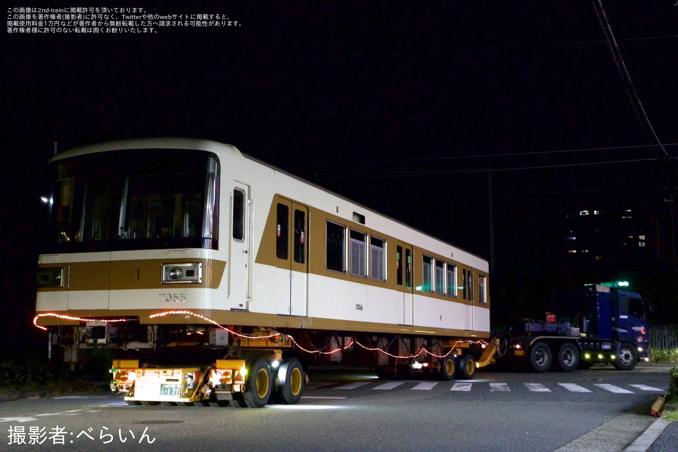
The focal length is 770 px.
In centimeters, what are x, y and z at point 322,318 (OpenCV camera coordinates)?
(-29, 165, 1372)

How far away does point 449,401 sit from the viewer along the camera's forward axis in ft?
45.6

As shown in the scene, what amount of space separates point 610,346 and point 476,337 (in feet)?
25.4

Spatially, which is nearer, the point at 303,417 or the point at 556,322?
the point at 303,417

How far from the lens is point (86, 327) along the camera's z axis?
11031 mm

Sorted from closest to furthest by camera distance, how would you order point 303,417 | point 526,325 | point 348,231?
1. point 303,417
2. point 348,231
3. point 526,325

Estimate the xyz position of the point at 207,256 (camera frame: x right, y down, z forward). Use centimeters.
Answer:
(-177, 41, 1041)

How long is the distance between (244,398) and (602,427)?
5.21m

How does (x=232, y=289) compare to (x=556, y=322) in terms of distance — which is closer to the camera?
(x=232, y=289)

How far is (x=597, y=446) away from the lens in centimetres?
839

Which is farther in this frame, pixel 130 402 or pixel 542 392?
pixel 542 392

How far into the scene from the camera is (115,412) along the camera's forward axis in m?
11.7

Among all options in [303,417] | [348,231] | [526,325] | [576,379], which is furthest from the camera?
[526,325]

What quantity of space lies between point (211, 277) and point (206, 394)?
7.06 feet

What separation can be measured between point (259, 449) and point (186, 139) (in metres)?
4.89

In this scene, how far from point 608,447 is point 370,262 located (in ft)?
27.1

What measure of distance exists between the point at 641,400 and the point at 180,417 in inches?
332

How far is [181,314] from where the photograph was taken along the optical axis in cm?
1034

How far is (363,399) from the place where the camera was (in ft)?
47.7

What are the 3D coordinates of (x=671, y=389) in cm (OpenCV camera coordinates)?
(501, 246, 1164)

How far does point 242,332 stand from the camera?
38.5 ft

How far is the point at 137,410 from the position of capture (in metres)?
12.2

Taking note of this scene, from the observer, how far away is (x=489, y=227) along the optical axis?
3164 cm
